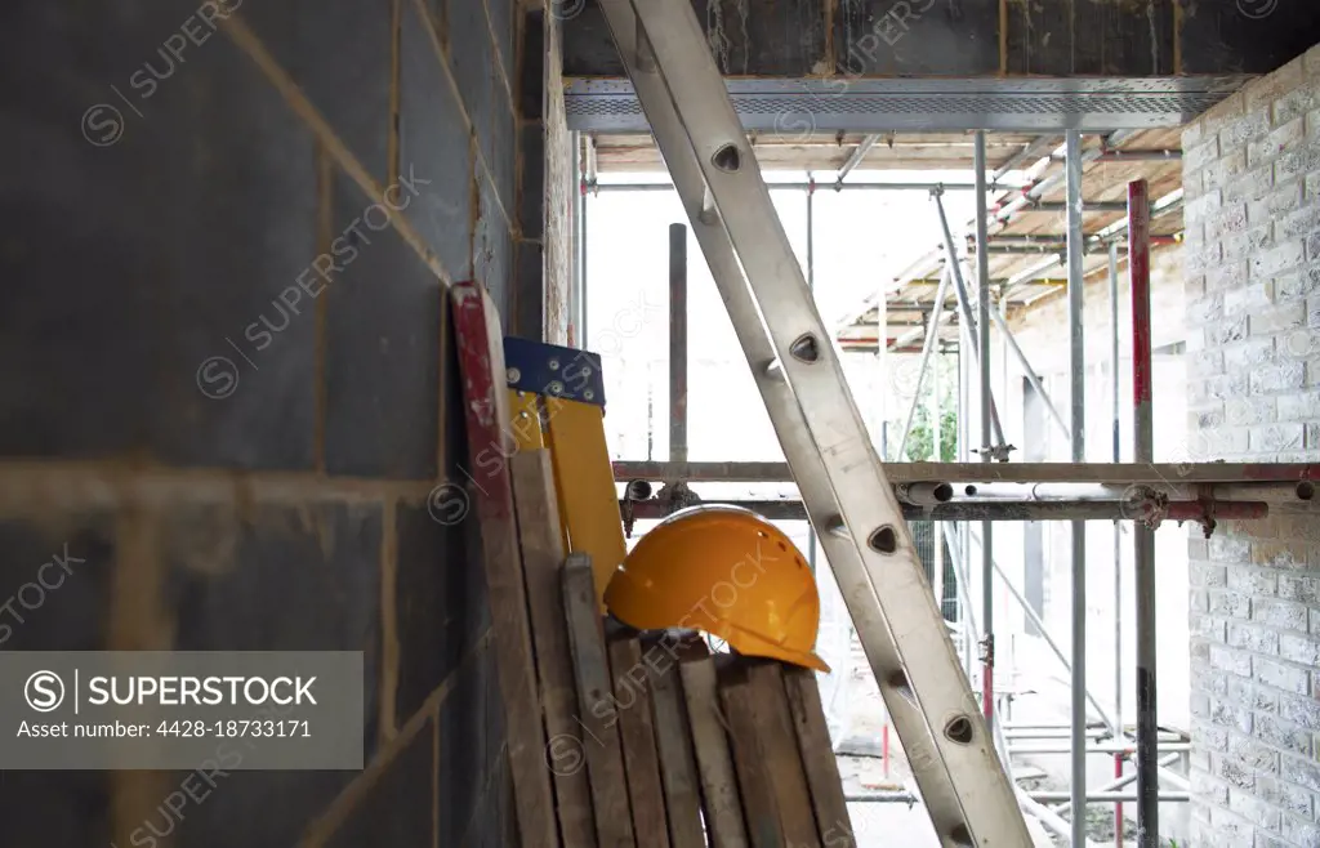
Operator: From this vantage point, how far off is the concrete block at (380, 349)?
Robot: 35.8 in
